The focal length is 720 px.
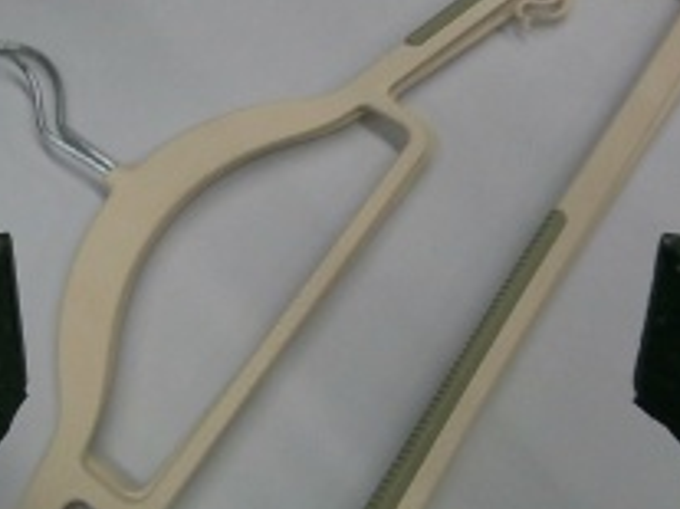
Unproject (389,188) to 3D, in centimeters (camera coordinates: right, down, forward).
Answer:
(1.5, -2.1, 23.0)

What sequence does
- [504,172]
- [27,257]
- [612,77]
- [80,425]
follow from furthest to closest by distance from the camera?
[612,77] > [504,172] > [27,257] > [80,425]

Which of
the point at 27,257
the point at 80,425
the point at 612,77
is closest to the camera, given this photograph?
the point at 80,425

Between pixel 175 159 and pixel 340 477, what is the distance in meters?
0.108

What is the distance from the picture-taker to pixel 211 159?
225 mm

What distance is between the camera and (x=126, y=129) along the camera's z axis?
0.233 m

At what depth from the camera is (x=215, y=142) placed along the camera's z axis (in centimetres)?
22.8

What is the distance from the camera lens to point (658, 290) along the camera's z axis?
98 mm

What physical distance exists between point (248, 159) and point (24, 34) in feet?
0.313

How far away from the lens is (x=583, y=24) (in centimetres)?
27.8

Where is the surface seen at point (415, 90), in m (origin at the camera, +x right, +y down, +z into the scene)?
(0.026, -0.059, 0.255)

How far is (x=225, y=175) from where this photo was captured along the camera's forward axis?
231mm

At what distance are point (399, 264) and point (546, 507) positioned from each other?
8.0 centimetres

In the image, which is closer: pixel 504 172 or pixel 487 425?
pixel 487 425

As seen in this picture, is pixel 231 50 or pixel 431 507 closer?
pixel 431 507

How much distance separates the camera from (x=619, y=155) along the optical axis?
0.250 meters

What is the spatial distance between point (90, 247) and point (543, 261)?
0.140 metres

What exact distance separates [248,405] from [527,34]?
17.2 cm

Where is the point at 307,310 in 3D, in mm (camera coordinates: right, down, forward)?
(-10, 16, 214)

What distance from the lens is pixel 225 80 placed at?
0.805 ft

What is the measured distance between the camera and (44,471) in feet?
0.610

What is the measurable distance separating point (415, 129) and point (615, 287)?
8.1 centimetres

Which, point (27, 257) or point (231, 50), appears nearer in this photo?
point (27, 257)
